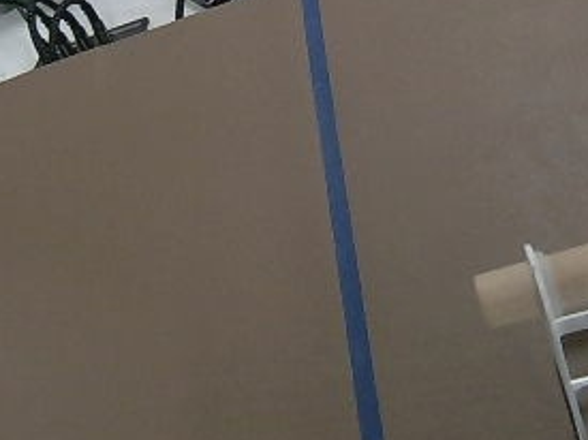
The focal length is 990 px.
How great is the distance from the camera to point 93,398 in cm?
47.6

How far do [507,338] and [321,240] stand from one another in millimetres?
104

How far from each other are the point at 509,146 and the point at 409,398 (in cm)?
13.0

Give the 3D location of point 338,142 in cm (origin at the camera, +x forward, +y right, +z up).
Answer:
(50.0, 2.3, 4.0)

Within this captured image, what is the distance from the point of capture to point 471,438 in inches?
15.81

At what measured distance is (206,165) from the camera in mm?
524

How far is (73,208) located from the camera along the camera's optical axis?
542 millimetres

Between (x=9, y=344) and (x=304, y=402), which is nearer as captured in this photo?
(x=304, y=402)

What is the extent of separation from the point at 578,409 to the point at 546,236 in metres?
0.082

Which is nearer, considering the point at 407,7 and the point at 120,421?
the point at 120,421

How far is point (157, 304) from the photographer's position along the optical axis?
49.0 centimetres

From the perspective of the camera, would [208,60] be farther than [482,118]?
Yes

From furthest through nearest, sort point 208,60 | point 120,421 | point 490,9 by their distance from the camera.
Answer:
point 208,60 > point 490,9 > point 120,421

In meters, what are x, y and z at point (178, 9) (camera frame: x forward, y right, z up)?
(0.641, -0.075, 0.138)

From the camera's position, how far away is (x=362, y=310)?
0.448 metres

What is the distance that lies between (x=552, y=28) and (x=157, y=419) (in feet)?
0.883

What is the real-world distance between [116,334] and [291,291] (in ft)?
0.304

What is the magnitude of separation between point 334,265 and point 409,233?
38 mm

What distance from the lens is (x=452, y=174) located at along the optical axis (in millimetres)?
467

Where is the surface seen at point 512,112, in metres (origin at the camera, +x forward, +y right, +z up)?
(0.473, 0.105, 0.052)

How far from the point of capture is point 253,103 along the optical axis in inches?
21.00

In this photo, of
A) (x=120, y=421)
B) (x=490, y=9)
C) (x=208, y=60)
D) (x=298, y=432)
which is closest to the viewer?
(x=298, y=432)

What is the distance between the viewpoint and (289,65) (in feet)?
1.765
